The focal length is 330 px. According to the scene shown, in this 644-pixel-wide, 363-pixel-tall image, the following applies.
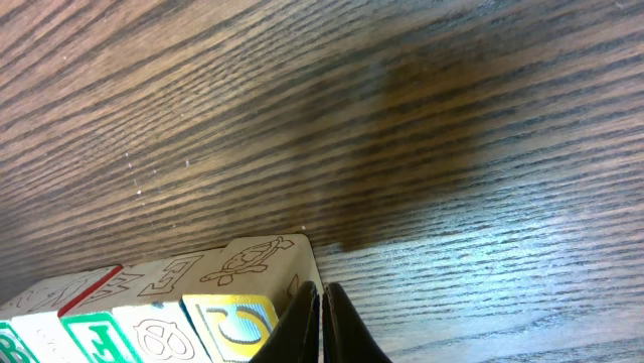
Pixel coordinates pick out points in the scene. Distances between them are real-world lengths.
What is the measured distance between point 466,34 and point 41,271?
212 mm

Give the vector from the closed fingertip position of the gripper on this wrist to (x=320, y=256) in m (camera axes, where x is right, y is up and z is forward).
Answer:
(0.001, 0.009, 0.017)

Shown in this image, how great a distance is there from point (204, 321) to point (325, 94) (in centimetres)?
7.3

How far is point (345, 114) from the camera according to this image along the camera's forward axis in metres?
0.091

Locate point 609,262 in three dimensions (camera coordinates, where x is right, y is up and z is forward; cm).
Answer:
(7.8, -2.2, 8.7)

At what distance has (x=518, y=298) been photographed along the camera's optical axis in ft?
0.322

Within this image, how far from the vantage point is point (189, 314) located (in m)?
0.093

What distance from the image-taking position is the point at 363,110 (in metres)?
0.089

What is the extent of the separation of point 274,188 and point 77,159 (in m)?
0.083

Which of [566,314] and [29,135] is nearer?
[566,314]

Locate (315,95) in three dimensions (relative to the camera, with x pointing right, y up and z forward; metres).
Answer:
(-0.001, 0.024, 0.091)

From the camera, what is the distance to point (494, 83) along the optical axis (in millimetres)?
78

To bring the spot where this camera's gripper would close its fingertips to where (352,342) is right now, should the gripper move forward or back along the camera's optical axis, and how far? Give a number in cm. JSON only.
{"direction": "back", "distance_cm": 3.5}

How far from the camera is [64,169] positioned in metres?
0.130

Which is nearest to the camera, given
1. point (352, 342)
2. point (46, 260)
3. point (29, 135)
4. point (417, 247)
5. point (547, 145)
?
point (352, 342)

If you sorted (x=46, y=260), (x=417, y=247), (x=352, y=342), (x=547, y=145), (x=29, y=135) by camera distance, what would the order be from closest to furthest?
(x=352, y=342) → (x=547, y=145) → (x=417, y=247) → (x=29, y=135) → (x=46, y=260)

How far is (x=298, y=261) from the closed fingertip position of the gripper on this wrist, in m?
0.013

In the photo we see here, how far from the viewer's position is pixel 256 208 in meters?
0.111

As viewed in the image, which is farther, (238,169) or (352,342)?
(238,169)

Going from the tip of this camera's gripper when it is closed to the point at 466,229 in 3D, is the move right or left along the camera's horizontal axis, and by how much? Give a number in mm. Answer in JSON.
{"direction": "right", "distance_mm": 43}

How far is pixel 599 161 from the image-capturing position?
7.9 centimetres

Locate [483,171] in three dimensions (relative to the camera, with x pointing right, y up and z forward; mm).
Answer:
(44, 2, 87)

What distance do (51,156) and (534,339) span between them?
18.7cm

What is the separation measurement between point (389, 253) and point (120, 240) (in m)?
0.112

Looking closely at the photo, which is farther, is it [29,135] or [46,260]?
[46,260]

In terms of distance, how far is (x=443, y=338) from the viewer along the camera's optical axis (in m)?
0.111
